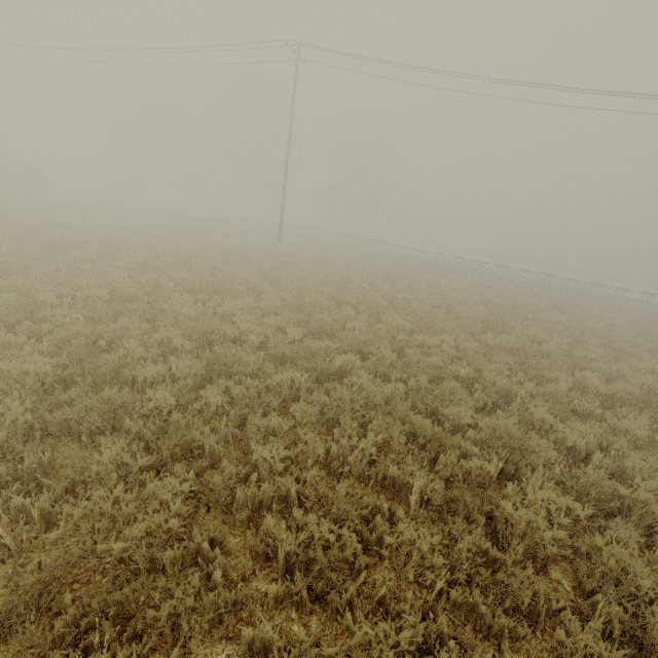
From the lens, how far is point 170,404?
4625 millimetres

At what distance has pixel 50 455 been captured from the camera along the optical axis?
145 inches

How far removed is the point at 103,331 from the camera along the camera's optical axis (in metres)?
6.61

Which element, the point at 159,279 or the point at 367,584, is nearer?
the point at 367,584

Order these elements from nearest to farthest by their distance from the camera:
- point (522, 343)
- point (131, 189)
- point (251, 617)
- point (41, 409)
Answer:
point (251, 617) < point (41, 409) < point (522, 343) < point (131, 189)

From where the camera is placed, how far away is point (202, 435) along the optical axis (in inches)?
172

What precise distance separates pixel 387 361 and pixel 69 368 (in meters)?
5.72

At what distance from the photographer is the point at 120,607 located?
104 inches

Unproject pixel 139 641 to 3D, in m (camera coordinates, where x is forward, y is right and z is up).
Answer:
(2.53, -1.46, -2.40)

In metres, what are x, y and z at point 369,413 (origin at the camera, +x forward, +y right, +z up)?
(5.45, 0.67, -1.41)

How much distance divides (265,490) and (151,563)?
1.15m

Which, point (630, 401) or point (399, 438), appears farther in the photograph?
point (630, 401)

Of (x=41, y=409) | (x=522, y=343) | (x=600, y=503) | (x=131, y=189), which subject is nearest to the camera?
(x=41, y=409)

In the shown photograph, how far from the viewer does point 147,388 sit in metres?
5.45

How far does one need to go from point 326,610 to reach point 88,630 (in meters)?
1.88

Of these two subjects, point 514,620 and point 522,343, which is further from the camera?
point 522,343

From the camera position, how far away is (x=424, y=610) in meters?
2.96

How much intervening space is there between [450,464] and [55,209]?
86.5 ft

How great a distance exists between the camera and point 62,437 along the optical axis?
429cm

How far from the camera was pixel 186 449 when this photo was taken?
4363mm

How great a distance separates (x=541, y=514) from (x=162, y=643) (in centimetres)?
391
